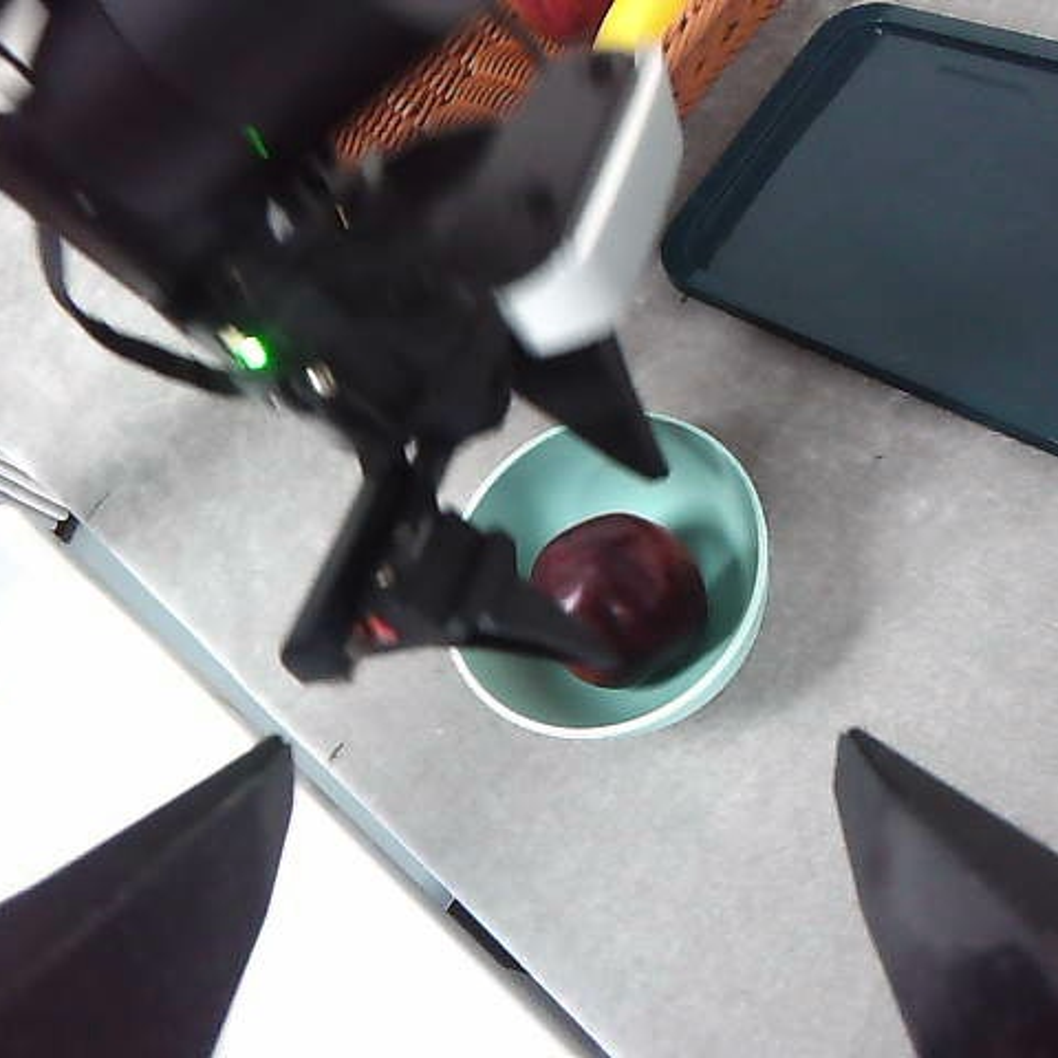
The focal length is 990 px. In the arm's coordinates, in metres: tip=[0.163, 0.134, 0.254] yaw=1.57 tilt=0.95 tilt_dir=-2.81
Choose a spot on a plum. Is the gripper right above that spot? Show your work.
Plum: at (618, 571)
Going straight down, the gripper lands at: (872, 958)
Offset right in the picture ≈ -0.056 m
Offset up in the picture ≈ 0.114 m
Picture right, in the arm's axes = (cos(yaw), sin(yaw)) = (cos(1.57), sin(1.57)) = (0.001, 1.000)
Picture up, in the arm's axes = (-sin(yaw), cos(yaw)) = (-1.000, 0.001)
Move = offset right · picture right + offset up · picture up = -0.056 · (0.001, 1.000) + 0.114 · (-1.000, 0.001) = (-0.114, -0.056) m
Target = tip + move = (0.163, 0.134) + (-0.114, -0.056) = (0.049, 0.078) m
Length of the move = √((-0.114)² + (-0.056)²) = 0.127 m
Lined up (within 0.02 m)? 0.127 ≥ 0.02, so no
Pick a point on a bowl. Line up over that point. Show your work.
Bowl: at (554, 483)
Going straight down, the gripper lands at: (872, 958)
Offset right in the picture ≈ -0.089 m
Offset up in the picture ≈ 0.167 m
Picture right, in the arm's axes = (cos(yaw), sin(yaw)) = (cos(1.57), sin(1.57)) = (0.001, 1.000)
Picture up, in the arm's axes = (-sin(yaw), cos(yaw)) = (-1.000, 0.001)
Move = offset right · picture right + offset up · picture up = -0.089 · (0.001, 1.000) + 0.167 · (-1.000, 0.001) = (-0.167, -0.089) m
Target = tip + move = (0.163, 0.134) + (-0.167, -0.089) = (-0.004, 0.045) m
Length of the move = √((-0.167)² + (-0.089)²) = 0.189 m
Lined up before moving (within 0.02 m)? 0.189 ≥ 0.02, so no
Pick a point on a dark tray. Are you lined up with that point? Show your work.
Dark tray: at (999, 219)
Going straight down, the gripper lands at: (872, 958)
Offset right in the picture ≈ 0.088 m
Offset up in the picture ≈ 0.262 m
Picture right, in the arm's axes = (cos(yaw), sin(yaw)) = (cos(1.57), sin(1.57)) = (0.001, 1.000)
Picture up, in the arm's axes = (-sin(yaw), cos(yaw)) = (-1.000, 0.001)
Move = offset right · picture right + offset up · picture up = 0.088 · (0.001, 1.000) + 0.262 · (-1.000, 0.001) = (-0.262, 0.088) m
Target = tip + move = (0.163, 0.134) + (-0.262, 0.088) = (-0.099, 0.222) m
Length of the move = √((-0.262)² + 0.088²) = 0.276 m
Lined up (within 0.02 m)? 0.276 ≥ 0.02, so no
